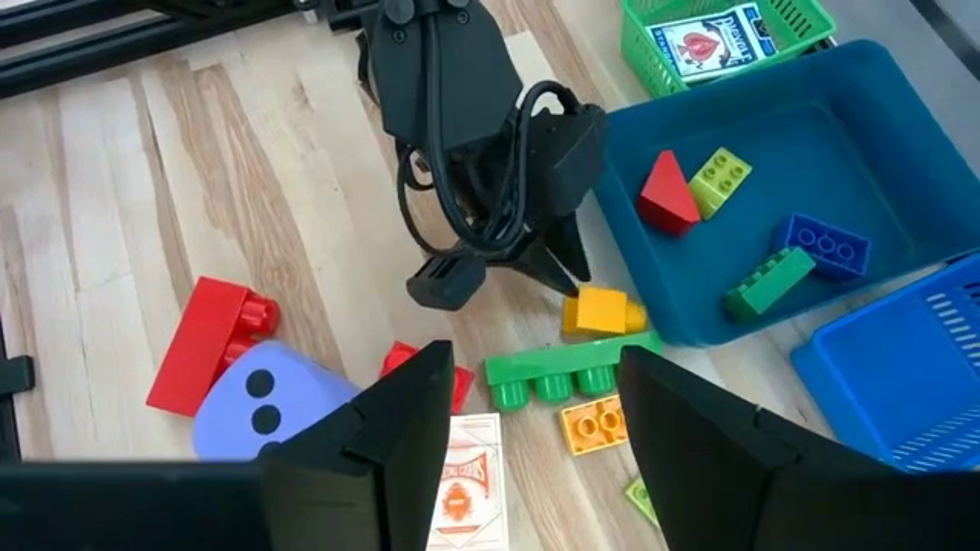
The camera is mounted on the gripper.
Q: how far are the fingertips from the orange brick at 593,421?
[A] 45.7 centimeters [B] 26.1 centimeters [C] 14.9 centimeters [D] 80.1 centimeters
[B]
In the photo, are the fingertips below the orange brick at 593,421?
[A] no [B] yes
[A]
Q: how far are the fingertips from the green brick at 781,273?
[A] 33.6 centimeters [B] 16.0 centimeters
[A]
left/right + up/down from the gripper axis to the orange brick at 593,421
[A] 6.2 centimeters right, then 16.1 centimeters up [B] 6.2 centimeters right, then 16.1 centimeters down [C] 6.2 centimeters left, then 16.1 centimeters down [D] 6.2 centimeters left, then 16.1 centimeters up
[B]
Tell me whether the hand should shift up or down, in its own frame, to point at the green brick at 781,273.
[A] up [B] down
[B]
